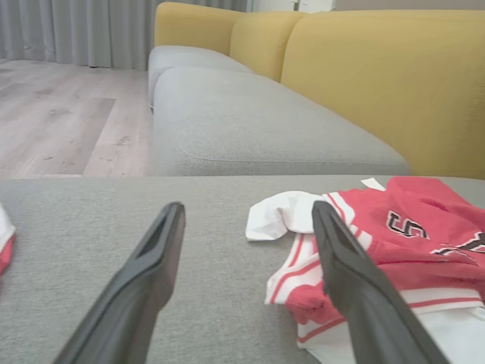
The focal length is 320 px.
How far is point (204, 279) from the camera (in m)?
0.239
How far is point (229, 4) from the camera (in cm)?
330.9
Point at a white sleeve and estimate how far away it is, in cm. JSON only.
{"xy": [280, 213], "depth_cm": 28.7}
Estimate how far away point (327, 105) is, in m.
1.177
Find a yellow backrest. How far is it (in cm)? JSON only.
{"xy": [449, 80], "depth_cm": 69.4}
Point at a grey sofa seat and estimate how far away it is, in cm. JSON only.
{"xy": [235, 126], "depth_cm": 68.8}
